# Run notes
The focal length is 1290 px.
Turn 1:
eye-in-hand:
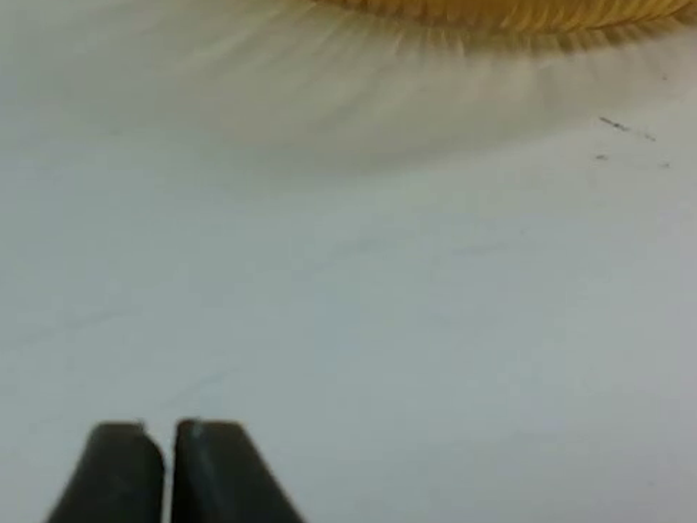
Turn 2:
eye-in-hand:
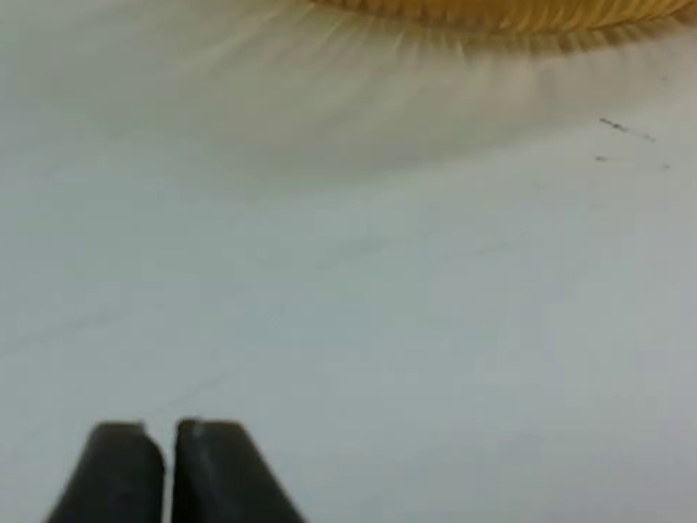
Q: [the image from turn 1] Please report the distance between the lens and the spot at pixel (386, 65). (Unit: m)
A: 0.362 meters.
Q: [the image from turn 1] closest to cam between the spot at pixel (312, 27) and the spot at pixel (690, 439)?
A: The spot at pixel (690, 439).
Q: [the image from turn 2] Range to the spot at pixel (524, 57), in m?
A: 0.361 meters.
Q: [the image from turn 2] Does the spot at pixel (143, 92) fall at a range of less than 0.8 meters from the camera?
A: Yes.
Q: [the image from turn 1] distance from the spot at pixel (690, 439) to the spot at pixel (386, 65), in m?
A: 0.138 meters.
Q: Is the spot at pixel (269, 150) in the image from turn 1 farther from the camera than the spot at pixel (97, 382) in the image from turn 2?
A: Yes.
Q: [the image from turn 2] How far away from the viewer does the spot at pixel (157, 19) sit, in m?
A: 0.384 meters.
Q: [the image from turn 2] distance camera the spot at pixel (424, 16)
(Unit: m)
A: 0.343 meters.
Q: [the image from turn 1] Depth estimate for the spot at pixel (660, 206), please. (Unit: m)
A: 0.320 meters.
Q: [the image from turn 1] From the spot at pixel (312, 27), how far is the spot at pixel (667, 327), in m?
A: 0.140 meters.
